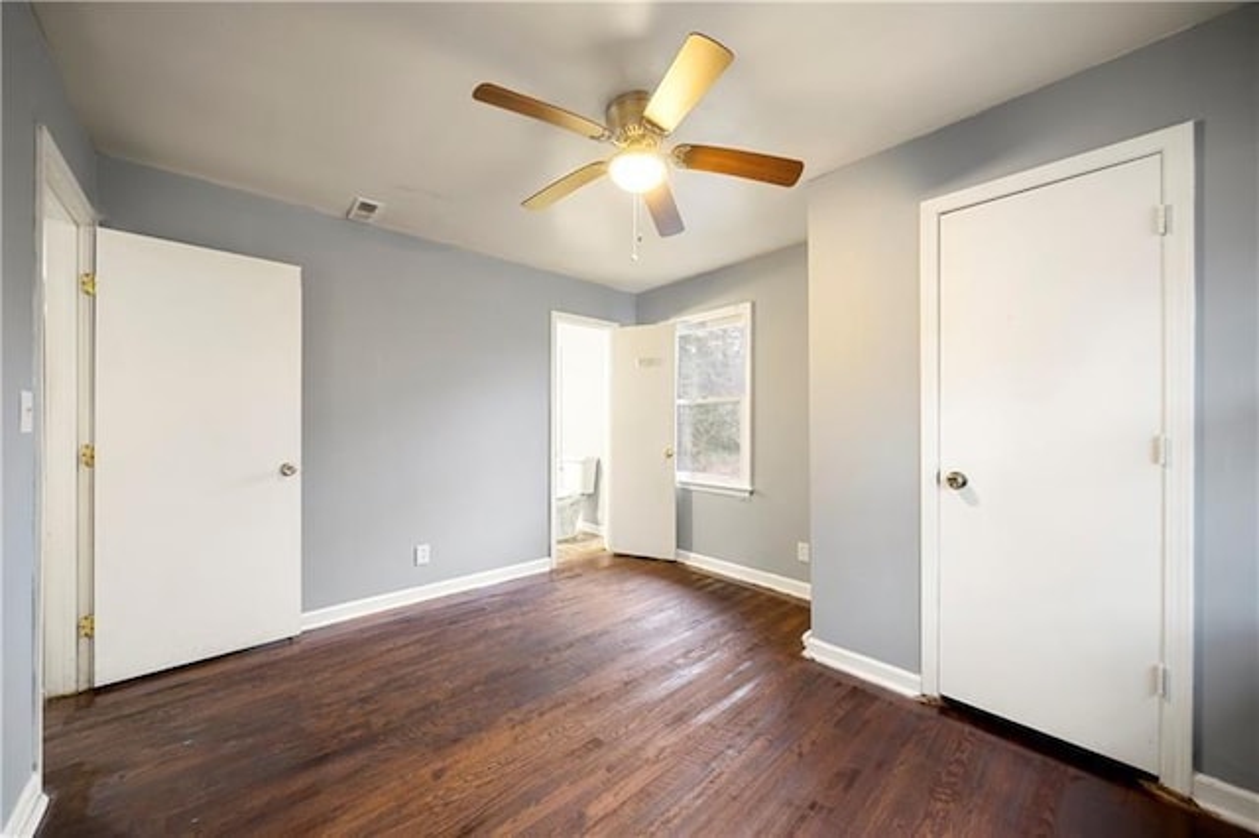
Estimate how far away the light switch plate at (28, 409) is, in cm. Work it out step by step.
Endpoints: (27, 390), (27, 434)
True size ≈ 13.1 cm
Size in pixels = 434 - 390 = 44 px
Focal length ≈ 490 px
Distance from the camera = focal length × true size / size in pixels = 490 × 13.1 / 44 = 145.9 cm
